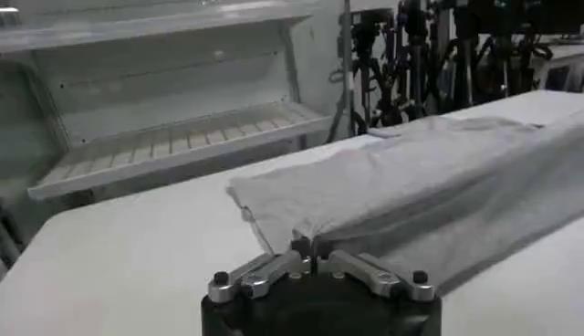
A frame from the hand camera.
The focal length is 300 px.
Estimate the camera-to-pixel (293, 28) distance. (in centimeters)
I'd estimate 126 cm.
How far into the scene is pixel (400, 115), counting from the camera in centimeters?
131 cm from the camera.
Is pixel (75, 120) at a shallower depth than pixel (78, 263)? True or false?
False
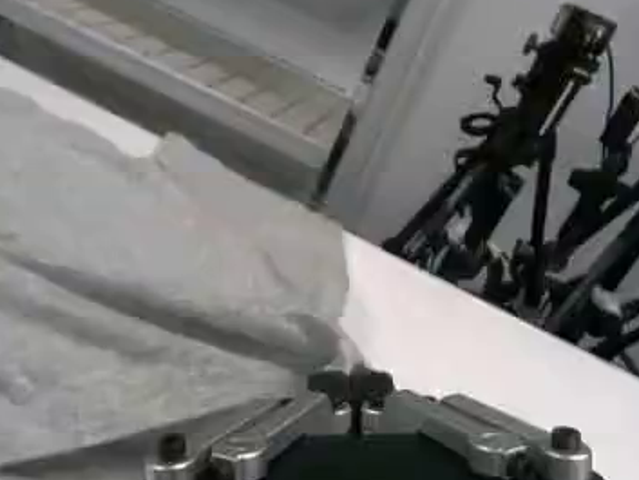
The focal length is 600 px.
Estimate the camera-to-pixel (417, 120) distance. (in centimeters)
I'd estimate 133 cm.
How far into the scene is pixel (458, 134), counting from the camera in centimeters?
133 cm from the camera.
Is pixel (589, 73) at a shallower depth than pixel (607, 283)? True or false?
True
